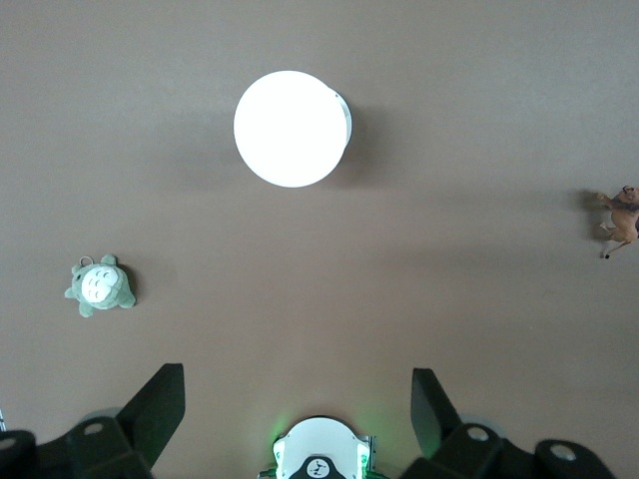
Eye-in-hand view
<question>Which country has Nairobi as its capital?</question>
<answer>Kenya.</answer>
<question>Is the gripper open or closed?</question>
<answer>The gripper is open, with its two dark fingers spread well apart.</answer>
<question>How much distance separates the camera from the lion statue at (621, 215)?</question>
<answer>572 millimeters</answer>
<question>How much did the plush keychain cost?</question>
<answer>The photo does not reveal its price.</answer>
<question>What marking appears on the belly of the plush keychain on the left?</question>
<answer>The pale belly of the plush bears several small grey marks.</answer>
